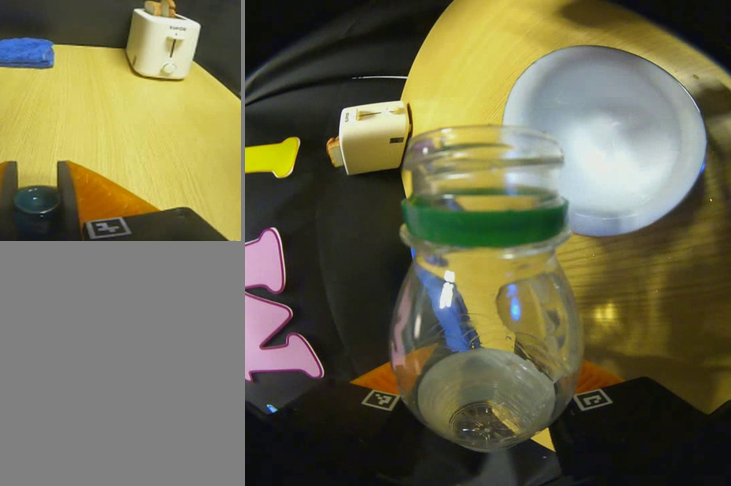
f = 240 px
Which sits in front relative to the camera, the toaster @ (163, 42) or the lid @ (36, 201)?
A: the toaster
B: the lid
B: the lid

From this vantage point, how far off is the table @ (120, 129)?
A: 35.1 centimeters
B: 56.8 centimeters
A: 35.1 centimeters

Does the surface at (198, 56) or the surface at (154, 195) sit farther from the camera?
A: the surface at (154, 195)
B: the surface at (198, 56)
B: the surface at (198, 56)

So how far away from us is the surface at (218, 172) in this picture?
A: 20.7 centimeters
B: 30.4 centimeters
B: 30.4 centimeters

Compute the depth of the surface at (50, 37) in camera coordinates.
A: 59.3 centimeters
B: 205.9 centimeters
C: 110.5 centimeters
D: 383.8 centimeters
A: 59.3 centimeters

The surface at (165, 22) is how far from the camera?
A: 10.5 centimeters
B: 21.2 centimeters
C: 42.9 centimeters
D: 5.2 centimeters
C: 42.9 centimeters

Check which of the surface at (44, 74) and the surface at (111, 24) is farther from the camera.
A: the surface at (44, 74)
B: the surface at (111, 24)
B: the surface at (111, 24)

